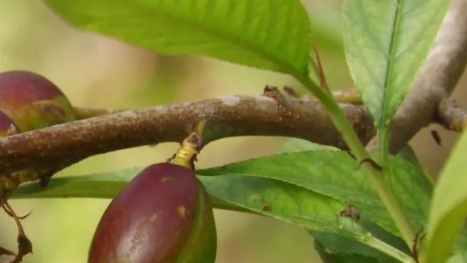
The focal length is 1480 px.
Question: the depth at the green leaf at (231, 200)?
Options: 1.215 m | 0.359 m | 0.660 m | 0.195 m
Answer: 0.359 m

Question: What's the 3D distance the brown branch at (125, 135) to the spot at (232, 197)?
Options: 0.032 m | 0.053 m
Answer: 0.032 m

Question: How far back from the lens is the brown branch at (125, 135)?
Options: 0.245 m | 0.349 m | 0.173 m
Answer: 0.349 m

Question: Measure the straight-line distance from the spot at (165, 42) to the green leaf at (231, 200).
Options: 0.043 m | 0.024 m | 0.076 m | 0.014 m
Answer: 0.043 m

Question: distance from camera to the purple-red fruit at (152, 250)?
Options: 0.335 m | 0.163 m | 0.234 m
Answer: 0.335 m

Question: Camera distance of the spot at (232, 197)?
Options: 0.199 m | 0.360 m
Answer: 0.360 m

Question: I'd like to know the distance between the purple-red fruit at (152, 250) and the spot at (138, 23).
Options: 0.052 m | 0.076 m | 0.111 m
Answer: 0.052 m

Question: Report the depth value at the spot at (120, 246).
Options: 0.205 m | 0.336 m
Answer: 0.336 m

